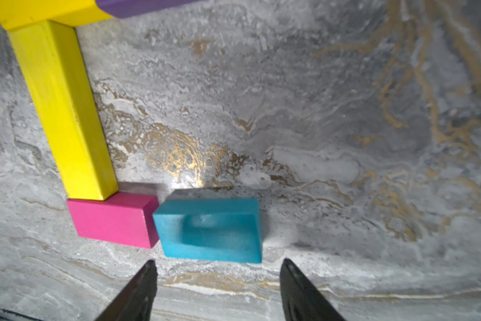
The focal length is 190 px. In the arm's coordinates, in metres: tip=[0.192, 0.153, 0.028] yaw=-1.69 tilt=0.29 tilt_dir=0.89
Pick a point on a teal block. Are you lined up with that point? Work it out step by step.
Teal block: pixel (209, 229)
Going straight down, the gripper lands at: (225, 258)
Offset right in the image ≈ -0.008 m
Offset up in the image ≈ 0.016 m
Image right, in the arm's axes = (cos(yaw), sin(yaw)) = (cos(-1.69), sin(-1.69)) = (-0.119, -0.993)
Image up, in the arm's axes = (-sin(yaw), cos(yaw)) = (0.993, -0.119)
Move = offset right · image right + offset up · image up = -0.008 · (-0.119, -0.993) + 0.016 · (0.993, -0.119) = (0.017, 0.006) m
New position = tip + move = (0.192, 0.153) + (0.017, 0.006) = (0.209, 0.159) m
Length of the move = √(0.017² + 0.006²) = 0.018 m
Lined up (within 0.02 m)? 0.018 < 0.02, so yes
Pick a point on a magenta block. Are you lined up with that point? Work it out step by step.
Magenta block: pixel (111, 218)
Going straight down, the gripper lands at: (225, 258)
Offset right in the image ≈ -0.075 m
Offset up in the image ≈ 0.008 m
Image right, in the arm's axes = (cos(yaw), sin(yaw)) = (cos(-1.69), sin(-1.69)) = (-0.119, -0.993)
Image up, in the arm's axes = (-sin(yaw), cos(yaw)) = (0.993, -0.119)
Move = offset right · image right + offset up · image up = -0.075 · (-0.119, -0.993) + 0.008 · (0.993, -0.119) = (0.017, 0.074) m
New position = tip + move = (0.192, 0.153) + (0.017, 0.074) = (0.209, 0.227) m
Length of the move = √(0.017² + 0.074²) = 0.076 m
Lined up (within 0.02 m)? 0.076 ≥ 0.02, so no
